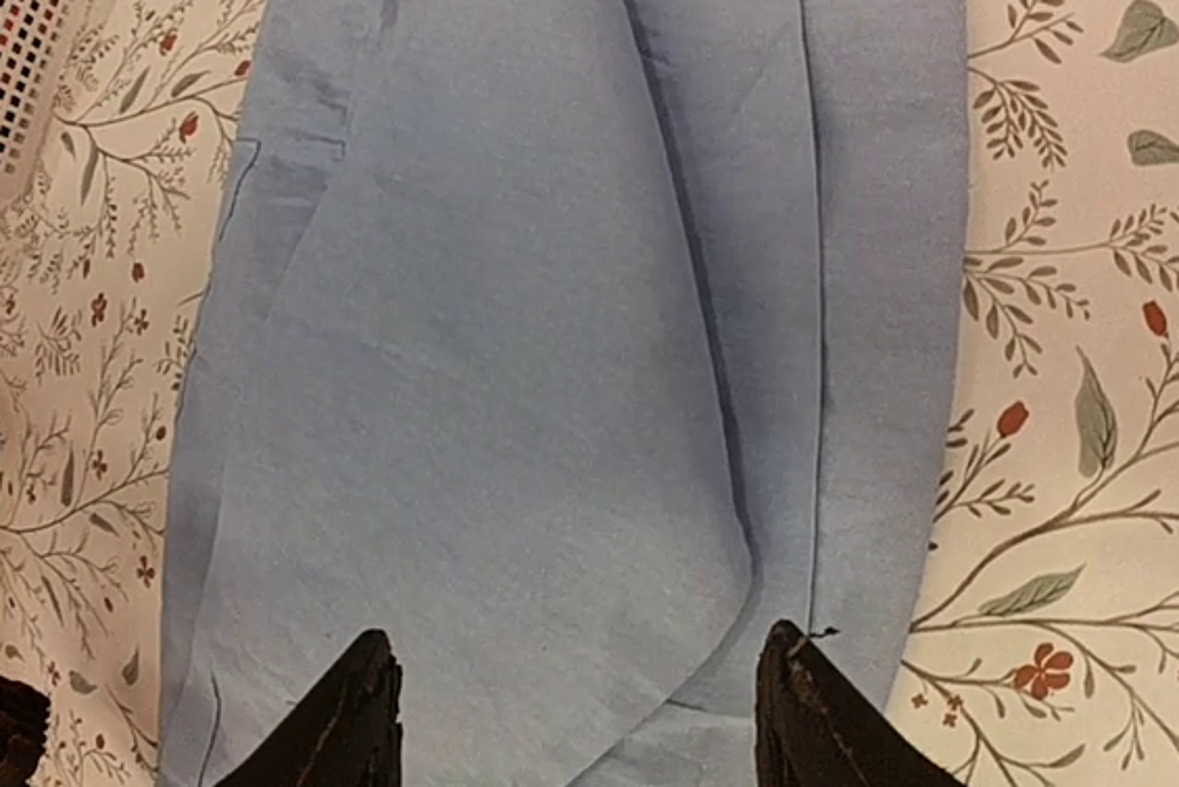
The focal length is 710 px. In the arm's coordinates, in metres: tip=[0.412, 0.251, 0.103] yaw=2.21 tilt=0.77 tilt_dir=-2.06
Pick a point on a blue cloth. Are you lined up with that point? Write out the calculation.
Blue cloth: pixel (570, 374)
Where the gripper would land if lowered vertically: (712, 569)
Error right in the picture: about -0.037 m
Error up in the picture: about 0.055 m
Picture right, in the arm's axes = (cos(yaw), sin(yaw)) = (cos(2.21), sin(2.21)) = (-0.597, 0.803)
Picture up, in the arm's axes = (-sin(yaw), cos(yaw)) = (-0.803, -0.597)
Move = error right * picture right + error up * picture up = -0.037 * (-0.597, 0.803) + 0.055 * (-0.803, -0.597) = (-0.022, -0.063) m
Goal = tip + move = (0.412, 0.251) + (-0.022, -0.063) = (0.390, 0.188) m
Distance to move = sqrt((-0.022)^2 + (-0.063)^2) = 0.067 m
Lined up (within 0.02 m)? 0.067 >= 0.02, so no
